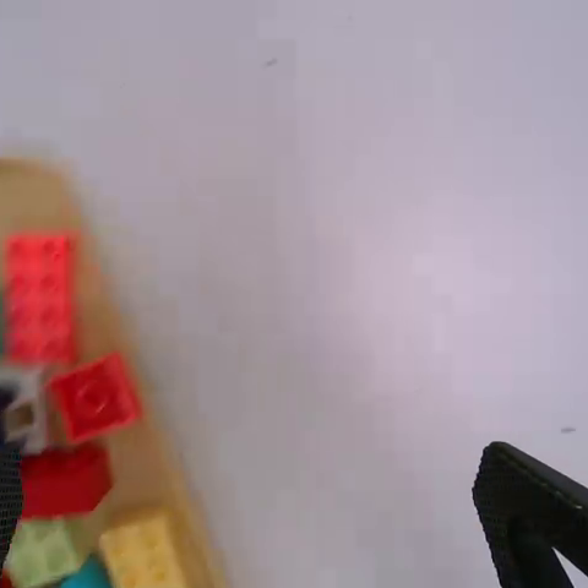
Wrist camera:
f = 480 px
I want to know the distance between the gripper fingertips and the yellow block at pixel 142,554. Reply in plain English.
The gap between the jaw tips and the yellow block at pixel 142,554 is about 0.160 m.

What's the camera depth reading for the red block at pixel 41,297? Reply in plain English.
The distance between the lens and the red block at pixel 41,297 is 0.229 m.

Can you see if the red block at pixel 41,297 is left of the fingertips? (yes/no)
yes

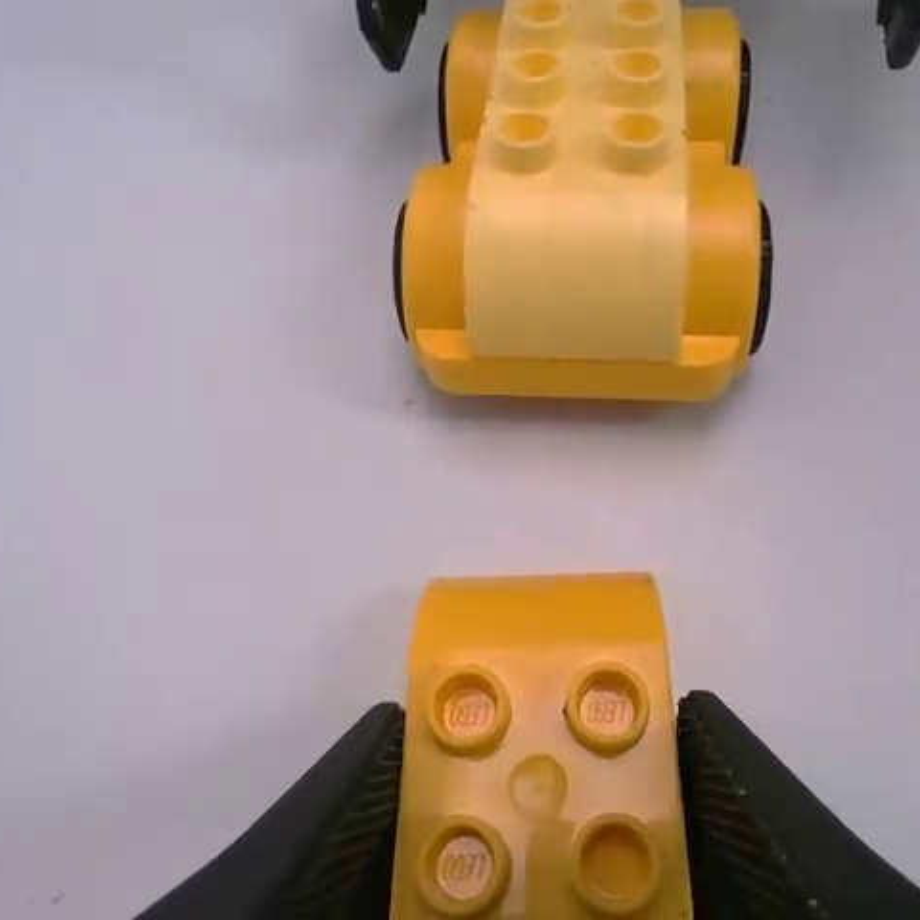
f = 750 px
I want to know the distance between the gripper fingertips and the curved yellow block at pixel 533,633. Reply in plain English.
The gap between the jaw tips and the curved yellow block is about 0.014 m.

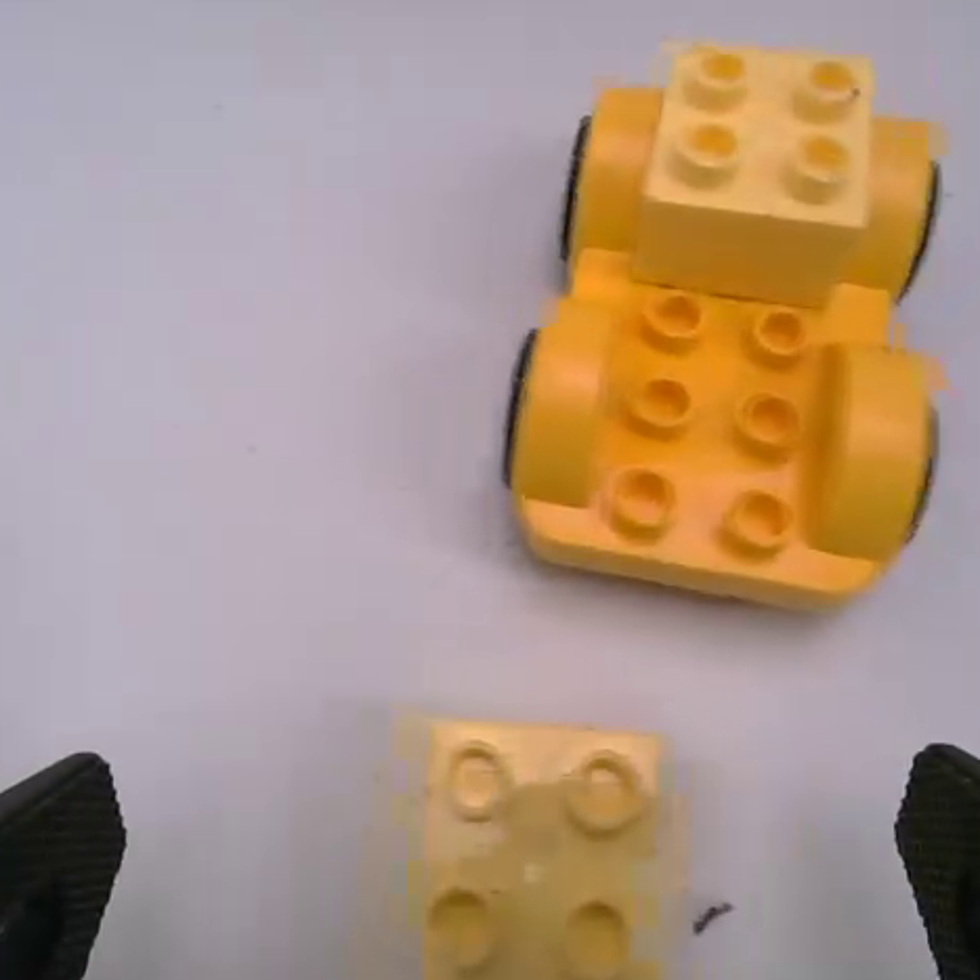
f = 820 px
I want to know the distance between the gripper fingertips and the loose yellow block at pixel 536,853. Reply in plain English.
The gap between the jaw tips and the loose yellow block at pixel 536,853 is about 0.013 m.

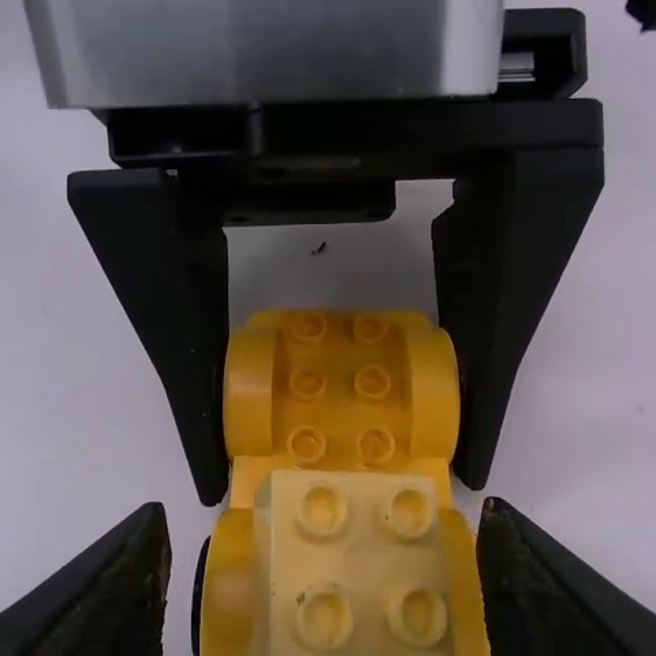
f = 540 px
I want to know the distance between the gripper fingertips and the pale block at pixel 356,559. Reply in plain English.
The gap between the jaw tips and the pale block at pixel 356,559 is about 0.008 m.

